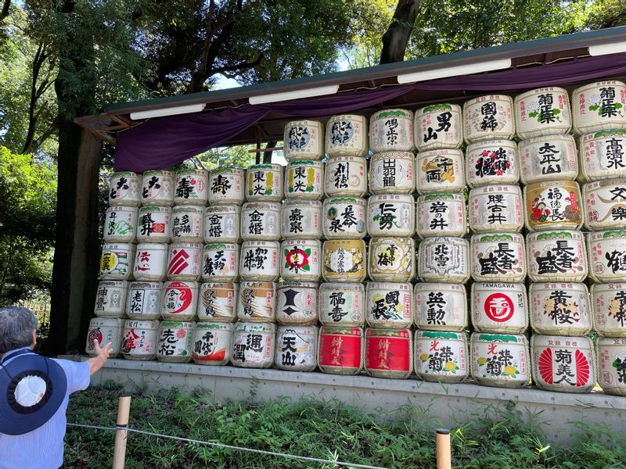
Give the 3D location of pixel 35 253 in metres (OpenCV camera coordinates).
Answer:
(-6.01, 0.42, 9.88)

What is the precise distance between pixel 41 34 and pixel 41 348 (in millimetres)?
4737

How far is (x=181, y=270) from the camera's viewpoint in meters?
5.32

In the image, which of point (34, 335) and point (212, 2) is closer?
point (34, 335)

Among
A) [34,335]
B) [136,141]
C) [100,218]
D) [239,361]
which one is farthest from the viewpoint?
[100,218]

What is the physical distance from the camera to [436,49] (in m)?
9.86

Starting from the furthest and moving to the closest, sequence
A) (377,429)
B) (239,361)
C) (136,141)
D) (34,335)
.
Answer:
(136,141), (239,361), (377,429), (34,335)

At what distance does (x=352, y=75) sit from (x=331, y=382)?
3226 mm

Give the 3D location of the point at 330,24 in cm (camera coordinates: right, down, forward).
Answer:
(37, -447, 970)

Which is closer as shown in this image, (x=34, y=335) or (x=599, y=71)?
(x=34, y=335)

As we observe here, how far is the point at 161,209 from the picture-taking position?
5.60m

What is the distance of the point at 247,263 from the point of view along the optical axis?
5105 millimetres

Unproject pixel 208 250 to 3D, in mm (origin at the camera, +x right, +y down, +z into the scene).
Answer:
(-1210, 186, 5281)

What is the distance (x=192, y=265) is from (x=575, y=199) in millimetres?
4076

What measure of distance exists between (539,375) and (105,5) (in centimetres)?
684

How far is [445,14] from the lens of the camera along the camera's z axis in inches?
361

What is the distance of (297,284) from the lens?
16.1ft

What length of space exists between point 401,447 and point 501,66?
3669 millimetres

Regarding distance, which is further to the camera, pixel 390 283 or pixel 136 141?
pixel 136 141

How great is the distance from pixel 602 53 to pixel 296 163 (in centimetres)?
317

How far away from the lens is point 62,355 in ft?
19.0

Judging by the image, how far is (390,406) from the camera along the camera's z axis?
4.35 meters

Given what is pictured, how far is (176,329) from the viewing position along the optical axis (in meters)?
5.15
